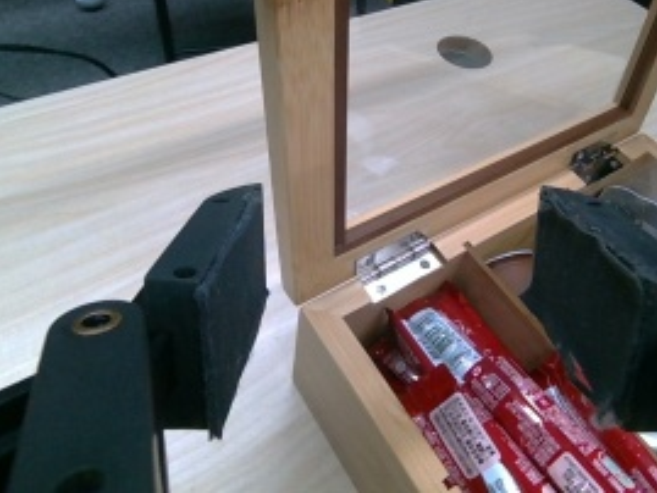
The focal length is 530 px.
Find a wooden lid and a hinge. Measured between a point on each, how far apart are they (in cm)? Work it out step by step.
Wooden lid: pixel (448, 93), depth ≈ 21.4 cm
Hinge: pixel (404, 259), depth ≈ 22.6 cm
Offset in the image plane ≈ 7.0 cm
Depth offset = 22.6 - 21.4 = 1.2 cm
Distance = √(offset in the image plane² + depth offset²) = √(7.0² + 1.2²) = 7.1 cm
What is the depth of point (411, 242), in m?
0.229
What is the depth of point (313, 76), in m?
0.149
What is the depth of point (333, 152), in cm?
17.1
